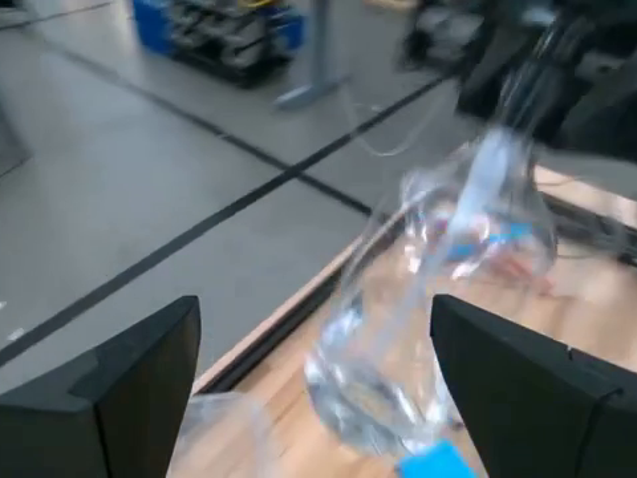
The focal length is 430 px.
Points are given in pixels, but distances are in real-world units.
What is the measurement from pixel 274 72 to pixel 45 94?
1607mm

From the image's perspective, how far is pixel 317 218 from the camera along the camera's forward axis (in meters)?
2.036

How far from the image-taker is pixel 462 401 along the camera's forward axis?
0.095 m

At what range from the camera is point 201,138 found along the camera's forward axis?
2.489 meters

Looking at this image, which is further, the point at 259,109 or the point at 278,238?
the point at 259,109

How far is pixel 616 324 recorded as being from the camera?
2.002 feet

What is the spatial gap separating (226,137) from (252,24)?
2.710 ft

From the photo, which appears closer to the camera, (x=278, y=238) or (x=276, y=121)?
(x=278, y=238)

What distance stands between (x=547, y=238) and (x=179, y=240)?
185.2cm

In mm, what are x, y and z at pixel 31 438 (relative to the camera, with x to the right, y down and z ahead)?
(-31, 21, 43)

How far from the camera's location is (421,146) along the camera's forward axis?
2550mm

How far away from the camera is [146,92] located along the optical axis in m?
2.869

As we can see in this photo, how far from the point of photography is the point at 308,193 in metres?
2.177

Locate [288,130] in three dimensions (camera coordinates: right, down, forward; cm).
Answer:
(-18.7, -65.4, 260.2)

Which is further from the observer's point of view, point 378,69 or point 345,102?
point 378,69

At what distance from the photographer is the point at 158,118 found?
2629 mm

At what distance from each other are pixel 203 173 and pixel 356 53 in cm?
193.4

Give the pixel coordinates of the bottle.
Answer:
(434, 287)
